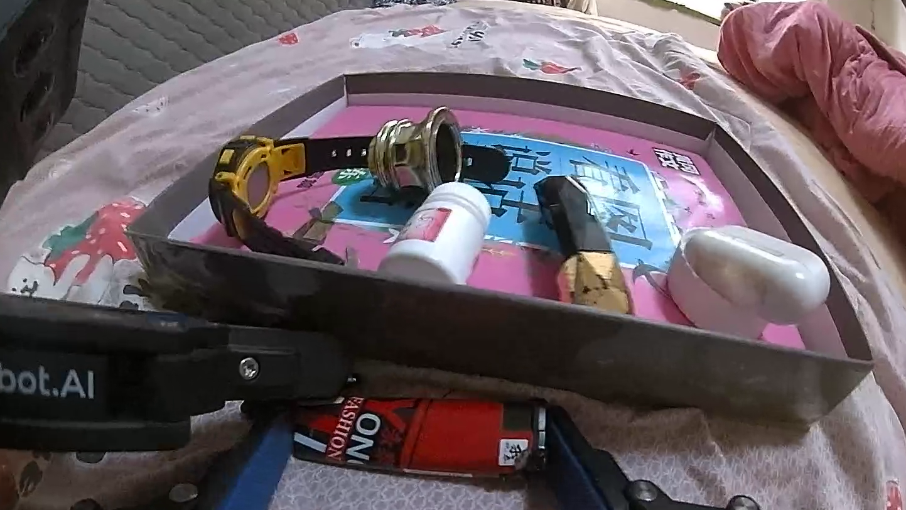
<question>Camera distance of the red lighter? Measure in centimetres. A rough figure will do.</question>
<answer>10 cm.</answer>
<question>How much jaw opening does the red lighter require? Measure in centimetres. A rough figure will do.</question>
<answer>2 cm.</answer>
